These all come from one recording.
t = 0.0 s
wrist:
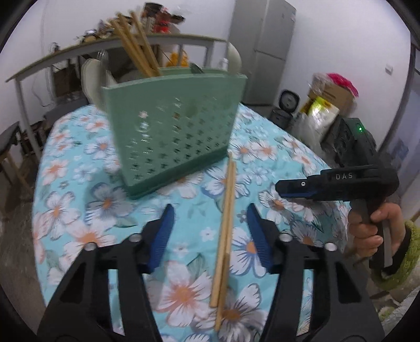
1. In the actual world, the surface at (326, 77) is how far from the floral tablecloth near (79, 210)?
about 198.5 cm
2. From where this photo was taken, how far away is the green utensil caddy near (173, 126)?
about 17.3 cm
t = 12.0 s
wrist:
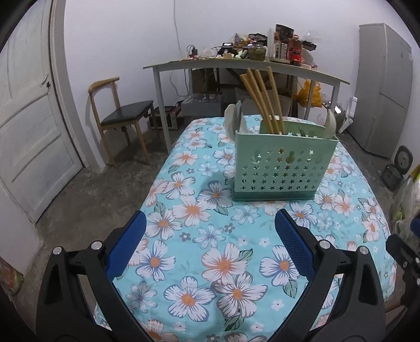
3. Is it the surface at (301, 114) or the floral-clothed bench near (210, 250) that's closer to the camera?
the floral-clothed bench near (210, 250)
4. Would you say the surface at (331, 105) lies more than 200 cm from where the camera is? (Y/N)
N
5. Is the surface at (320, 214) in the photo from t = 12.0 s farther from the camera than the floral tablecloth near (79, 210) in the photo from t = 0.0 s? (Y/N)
Y
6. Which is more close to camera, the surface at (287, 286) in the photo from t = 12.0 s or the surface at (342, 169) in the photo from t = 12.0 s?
the surface at (287, 286) in the photo from t = 12.0 s
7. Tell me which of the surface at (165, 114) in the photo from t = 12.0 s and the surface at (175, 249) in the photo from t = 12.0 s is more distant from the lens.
the surface at (165, 114) in the photo from t = 12.0 s
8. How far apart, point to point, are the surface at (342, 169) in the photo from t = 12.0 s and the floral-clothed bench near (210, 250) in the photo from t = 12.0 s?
about 40.1 cm
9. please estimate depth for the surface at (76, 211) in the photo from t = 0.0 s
about 14.5 cm
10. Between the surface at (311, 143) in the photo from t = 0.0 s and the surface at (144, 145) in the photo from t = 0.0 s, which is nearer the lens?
the surface at (144, 145) in the photo from t = 0.0 s
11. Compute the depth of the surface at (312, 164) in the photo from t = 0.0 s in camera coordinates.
about 30.5 cm
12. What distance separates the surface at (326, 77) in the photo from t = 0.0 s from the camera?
about 117.4 cm
